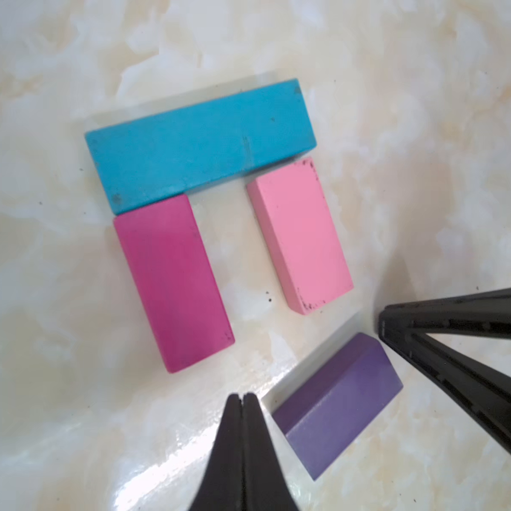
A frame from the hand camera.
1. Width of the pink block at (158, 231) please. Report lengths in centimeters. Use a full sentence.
The breadth of the pink block at (158, 231) is about 2.8 cm.
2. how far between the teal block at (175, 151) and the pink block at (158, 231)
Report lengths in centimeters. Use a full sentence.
As the crow flies, the teal block at (175, 151) to the pink block at (158, 231) is 2.9 cm.
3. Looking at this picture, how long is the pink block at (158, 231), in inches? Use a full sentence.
Physically, the pink block at (158, 231) is about 2.3 in in length.
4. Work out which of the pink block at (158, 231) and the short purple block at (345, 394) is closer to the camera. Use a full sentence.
Of the pink block at (158, 231) and the short purple block at (345, 394), the shallower in depth is the pink block.
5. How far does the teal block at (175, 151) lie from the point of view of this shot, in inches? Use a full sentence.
Seen from the camera, the teal block at (175, 151) lies at a depth of 4.3 in.
